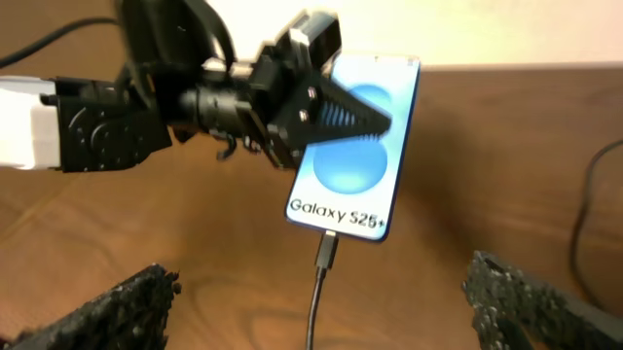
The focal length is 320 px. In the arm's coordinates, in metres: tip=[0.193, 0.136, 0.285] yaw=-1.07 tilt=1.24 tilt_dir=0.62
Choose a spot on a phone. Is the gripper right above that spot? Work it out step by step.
Phone: pixel (343, 193)
Going straight down, the gripper lands: below the picture
Offset right in the picture ≈ -0.001 m
Offset up in the picture ≈ 0.104 m
Picture right, in the arm's axes = (cos(yaw), sin(yaw)) = (cos(-1.07), sin(-1.07)) = (0.480, -0.877)
Picture up, in the arm's axes = (-sin(yaw), cos(yaw)) = (0.877, 0.480)
Move = offset right × picture right + offset up × picture up = -0.001 × (0.480, -0.877) + 0.104 × (0.877, 0.480) = (0.091, 0.051) m
Goal = tip + move = (0.193, 0.136) + (0.091, 0.051) = (0.284, 0.187) m
Distance to move = √(0.091² + 0.051²) = 0.104 m
Lined up (within 0.02 m)? 0.104 ≥ 0.02, so no
